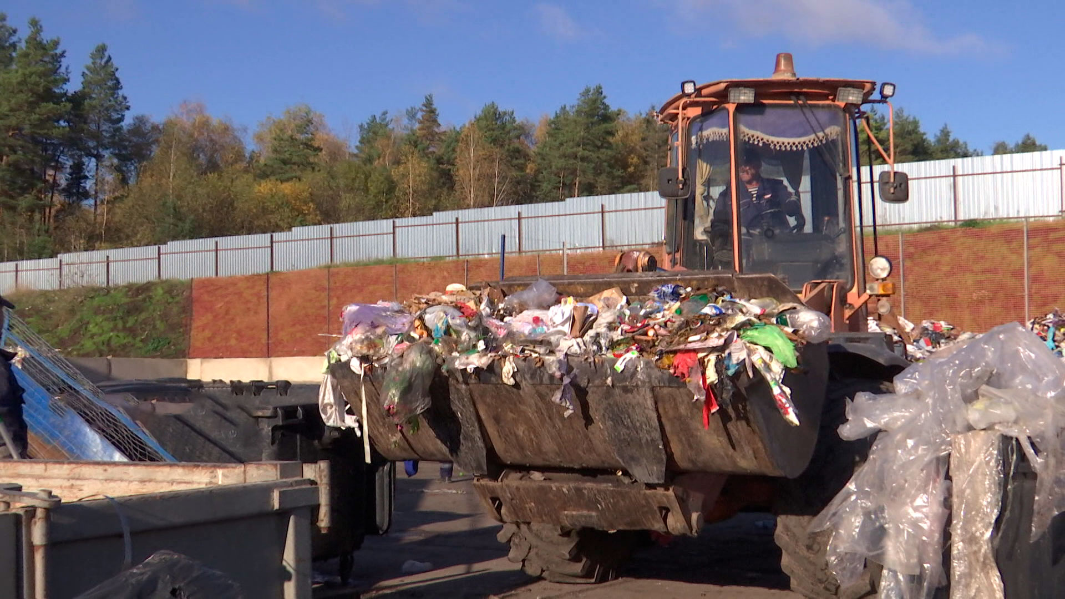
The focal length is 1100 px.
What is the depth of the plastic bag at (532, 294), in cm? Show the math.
Edges: (507, 307), (550, 283)
Actual size ~ 26.0 cm
Size in the image = sqrt((550 - 507)**2 + (307 - 283)**2) = 49 px
Distance from the camera = focal length * actual size / size in the image = 1100 * 26.0 / 49 = 583.7 cm
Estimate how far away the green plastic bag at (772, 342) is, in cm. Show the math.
Edges: (742, 329), (797, 364)
Actual size ~ 27.6 cm
Size in the image = sqrt((797 - 742)**2 + (364 - 329)**2) = 65 px
Distance from the camera = focal length * actual size / size in the image = 1100 * 27.6 / 65 = 467.1 cm
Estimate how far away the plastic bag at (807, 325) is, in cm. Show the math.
Edges: (775, 317), (832, 332)
Actual size ~ 26.1 cm
Size in the image = sqrt((832 - 775)**2 + (332 - 317)**2) = 59 px
Distance from the camera = focal length * actual size / size in the image = 1100 * 26.1 / 59 = 486.6 cm
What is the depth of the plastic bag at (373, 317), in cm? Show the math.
Edges: (341, 317), (412, 317)
Actual size ~ 36.8 cm
Size in the image = 412 - 341 = 71 px
Distance from the camera = focal length * actual size / size in the image = 1100 * 36.8 / 71 = 570.1 cm
